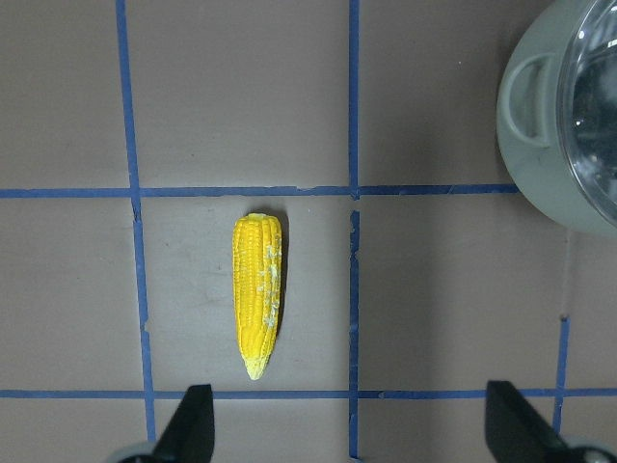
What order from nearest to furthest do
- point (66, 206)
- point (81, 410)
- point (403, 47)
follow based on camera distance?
point (403, 47)
point (66, 206)
point (81, 410)

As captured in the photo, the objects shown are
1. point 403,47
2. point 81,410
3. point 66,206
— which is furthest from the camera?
point 81,410

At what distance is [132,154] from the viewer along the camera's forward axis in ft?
1.576

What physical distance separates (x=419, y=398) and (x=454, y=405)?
42 mm

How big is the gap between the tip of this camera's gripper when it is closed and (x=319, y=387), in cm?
38.3

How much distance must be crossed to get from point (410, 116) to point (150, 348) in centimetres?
39.1

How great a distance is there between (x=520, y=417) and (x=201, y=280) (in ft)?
1.390

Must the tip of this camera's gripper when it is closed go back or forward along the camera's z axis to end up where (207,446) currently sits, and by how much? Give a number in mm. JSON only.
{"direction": "back", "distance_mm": 21}

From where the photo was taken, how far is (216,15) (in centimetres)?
45.6

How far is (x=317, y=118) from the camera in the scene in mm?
471

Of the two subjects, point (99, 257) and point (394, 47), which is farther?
point (99, 257)

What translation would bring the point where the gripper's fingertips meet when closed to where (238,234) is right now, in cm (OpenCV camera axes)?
(-8.7, -5.4, 29.3)

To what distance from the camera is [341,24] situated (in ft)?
1.493

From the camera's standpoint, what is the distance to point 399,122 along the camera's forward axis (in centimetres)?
47.1

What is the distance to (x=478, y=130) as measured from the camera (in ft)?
1.544

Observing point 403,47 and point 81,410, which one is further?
point 81,410

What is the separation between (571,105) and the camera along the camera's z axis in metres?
0.344

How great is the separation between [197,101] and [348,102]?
0.159m

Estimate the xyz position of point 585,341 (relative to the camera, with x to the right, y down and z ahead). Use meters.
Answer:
(0.312, 0.127, 0.508)

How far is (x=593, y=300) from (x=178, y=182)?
479 mm

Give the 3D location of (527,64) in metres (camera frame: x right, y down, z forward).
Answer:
(0.176, -0.136, 0.364)

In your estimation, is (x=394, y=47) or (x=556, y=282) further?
(x=556, y=282)

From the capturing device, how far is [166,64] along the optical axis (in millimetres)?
464

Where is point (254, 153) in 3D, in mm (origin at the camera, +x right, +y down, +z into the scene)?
(-62, -82, 479)

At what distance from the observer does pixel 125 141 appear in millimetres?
478

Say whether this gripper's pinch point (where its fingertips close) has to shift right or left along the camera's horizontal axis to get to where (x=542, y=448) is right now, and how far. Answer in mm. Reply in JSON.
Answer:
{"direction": "right", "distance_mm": 45}

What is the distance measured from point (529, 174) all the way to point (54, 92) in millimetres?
484
